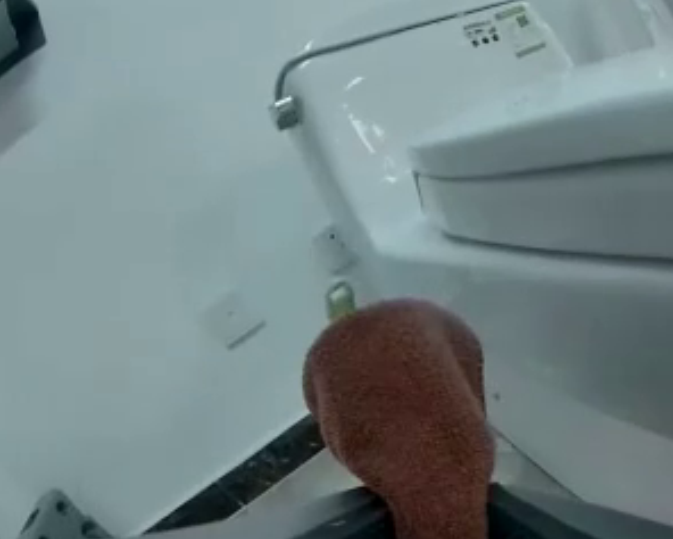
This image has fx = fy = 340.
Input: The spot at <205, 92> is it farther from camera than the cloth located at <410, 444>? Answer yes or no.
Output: Yes.
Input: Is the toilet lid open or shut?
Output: Shut
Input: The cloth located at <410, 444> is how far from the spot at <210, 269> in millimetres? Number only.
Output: 635
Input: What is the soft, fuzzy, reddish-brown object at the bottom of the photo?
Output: It looks like a cloth or towel held in the gripper.
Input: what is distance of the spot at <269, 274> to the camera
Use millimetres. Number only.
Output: 685
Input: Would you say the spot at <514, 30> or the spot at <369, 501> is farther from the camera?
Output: spot at <514, 30>
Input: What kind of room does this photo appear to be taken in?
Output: It appears to be a bathroom, with a white toilet next to a white wall.
